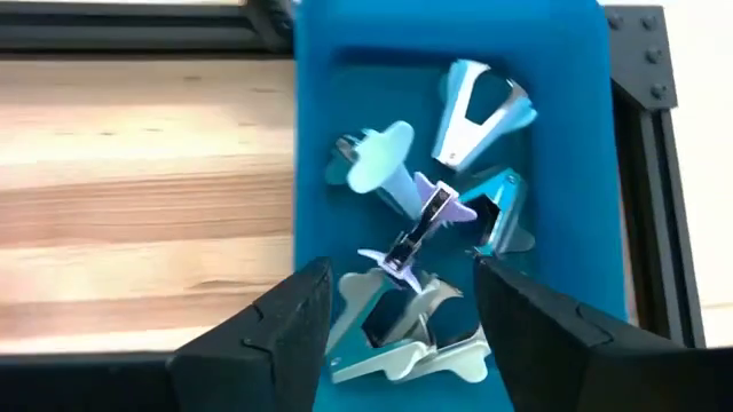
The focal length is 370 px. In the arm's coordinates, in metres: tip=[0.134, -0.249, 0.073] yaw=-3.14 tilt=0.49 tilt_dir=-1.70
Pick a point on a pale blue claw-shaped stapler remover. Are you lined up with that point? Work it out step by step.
Pale blue claw-shaped stapler remover: pixel (466, 137)
Where the gripper would land: (387, 264)
Gap right in the picture ≈ 0.043 m
Gap up in the picture ≈ 0.065 m
Picture right, in the arm's axes = (cos(yaw), sin(yaw)) = (cos(-3.14), sin(-3.14)) = (-1.000, -0.002)
Picture up, in the arm's axes = (-sin(yaw), cos(yaw)) = (0.002, -1.000)
Move = gap right × picture right + gap up × picture up = 0.043 × (-1.000, -0.002) + 0.065 × (0.002, -1.000) = (-0.043, -0.065) m
Goal = tip + move = (0.134, -0.249) + (-0.043, -0.065) = (0.091, -0.314) m
Length of the move = √((-0.043)² + (-0.065)²) = 0.078 m
Lined up (within 0.02 m)? 0.078 ≥ 0.02, so no
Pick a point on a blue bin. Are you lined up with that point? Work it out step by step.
Blue bin: pixel (378, 49)
Where the gripper would land: (387, 264)
Gap right in the picture ≈ -0.003 m
Gap up in the picture ≈ 0.110 m
Picture right, in the arm's axes = (cos(yaw), sin(yaw)) = (cos(-3.14), sin(-3.14)) = (-1.000, -0.002)
Picture up, in the arm's axes = (-sin(yaw), cos(yaw)) = (0.002, -1.000)
Move = gap right × picture right + gap up × picture up = -0.003 × (-1.000, -0.002) + 0.110 × (0.002, -1.000) = (0.003, -0.110) m
Goal = tip + move = (0.134, -0.249) + (0.003, -0.110) = (0.137, -0.359) m
Length of the move = √(0.003² + (-0.110)²) = 0.110 m
Lined up (within 0.02 m)? 0.110 ≥ 0.02, so no
